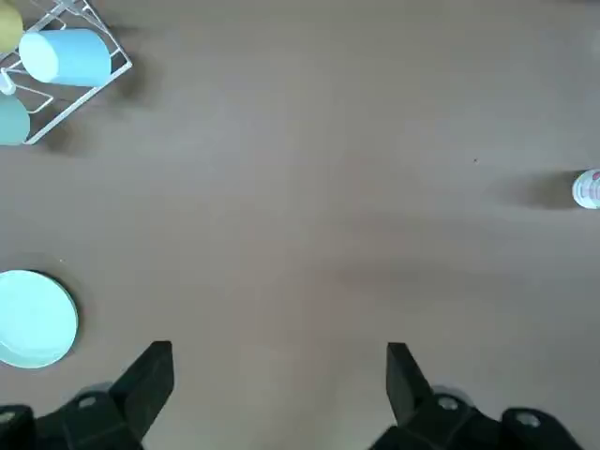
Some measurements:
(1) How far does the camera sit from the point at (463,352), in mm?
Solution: 674 millimetres
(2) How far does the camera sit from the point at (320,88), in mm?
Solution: 608 millimetres
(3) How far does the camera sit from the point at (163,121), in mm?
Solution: 617 millimetres
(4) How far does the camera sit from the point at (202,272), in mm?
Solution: 654 millimetres
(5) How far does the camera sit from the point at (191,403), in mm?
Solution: 692 millimetres
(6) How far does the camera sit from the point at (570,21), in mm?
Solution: 590 millimetres
